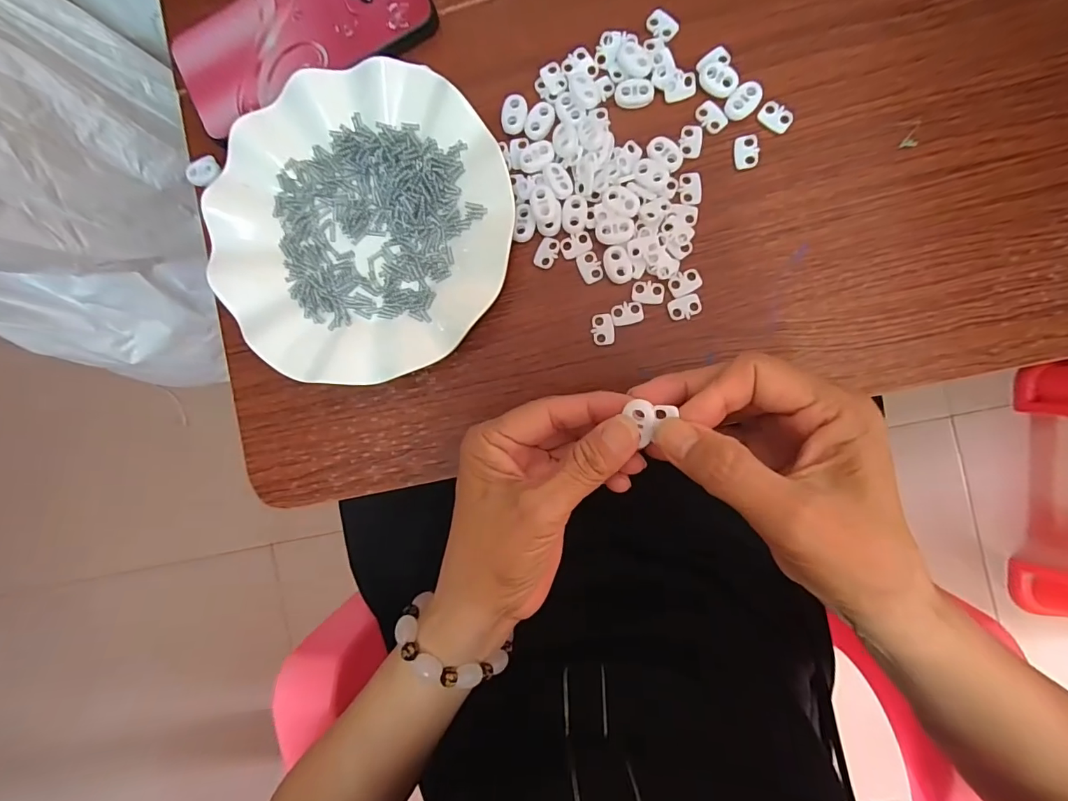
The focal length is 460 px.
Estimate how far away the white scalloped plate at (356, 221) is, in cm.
28.1
